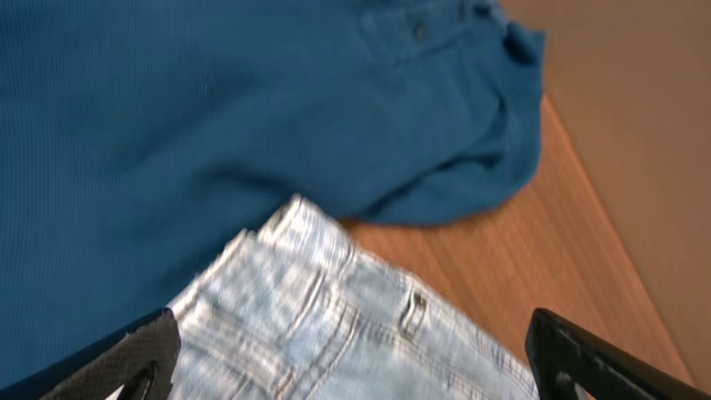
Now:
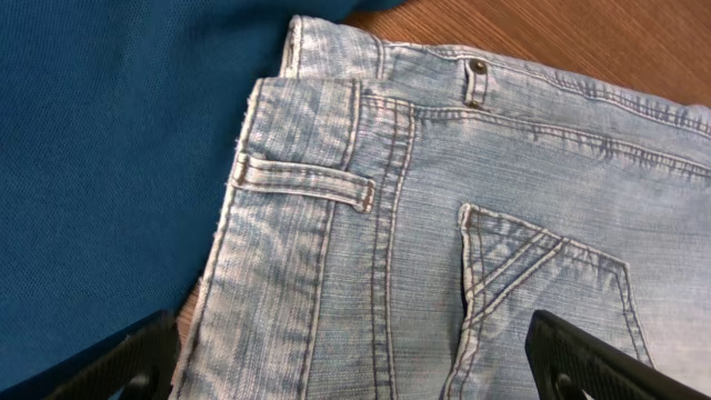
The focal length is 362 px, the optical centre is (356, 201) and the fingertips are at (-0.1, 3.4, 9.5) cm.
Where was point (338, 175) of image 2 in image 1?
[266, 354]
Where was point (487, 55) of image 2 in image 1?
[429, 295]
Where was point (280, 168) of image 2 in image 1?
[218, 326]
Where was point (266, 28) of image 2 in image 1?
[271, 196]
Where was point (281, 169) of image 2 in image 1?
[219, 327]
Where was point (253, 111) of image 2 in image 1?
[224, 262]
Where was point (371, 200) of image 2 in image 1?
[284, 391]
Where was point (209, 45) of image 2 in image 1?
[222, 188]
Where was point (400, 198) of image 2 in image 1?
[312, 398]
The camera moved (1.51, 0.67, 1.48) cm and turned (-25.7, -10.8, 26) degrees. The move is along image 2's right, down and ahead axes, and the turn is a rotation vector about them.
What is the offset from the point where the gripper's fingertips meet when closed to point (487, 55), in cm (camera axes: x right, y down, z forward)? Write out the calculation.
Same point in image 1: (429, 295)
Lens distortion: small, but the parallax is too slight for a reliable depth
Estimated depth ≈ 19.6 cm
Right of the camera = (x − centre x) × depth ÷ focal length = (487 − 356) × 19.6 ÷ 362 = 7.1 cm
Down from the camera = (y − centre y) × depth ÷ focal length = (55 − 201) × 19.6 ÷ 362 = -7.9 cm
Offset = (right, down, depth) − fingertips = (7.1, -7.9, 19.6) − (-0.1, 3.4, 9.5) = (7.2, -11.3, 10.1) cm
Between the fingers? no
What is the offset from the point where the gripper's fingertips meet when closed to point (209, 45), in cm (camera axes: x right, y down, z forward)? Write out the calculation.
Same point in image 1: (222, 188)
Lens distortion: small
Without the rotation = (222, 188) rotated by (25.7, 10.8, -26) degrees = (257, 73)
Disparity in x = 257 − 209 = 48 px
Pixels from centre = 257 − 356 = -99 px
Depth = (focal length × move right − pixels from centre × move ahead) ÷ disparity = (362 × 1.51 − (-99) × 1.48) ÷ 48 = (546.62 − (-146.52)) ÷ 48 = 693.14 ÷ 48 = 14.4 cm
Right of the camera = (x − centre x) × depth ÷ focal length = (209 − 356) × 14.4 ÷ 362 = -5.8 cm
Down from the camera = (y − centre y) × depth ÷ focal length = (45 − 201) × 14.4 ÷ 362 = -6.2 cm
Offset = (right, down, depth) − fingertips = (-5.8, -6.2, 14.4) − (-0.1, 3.4, 9.5) = (-5.7, -9.6, 4.9) cm
Between the fingers? no
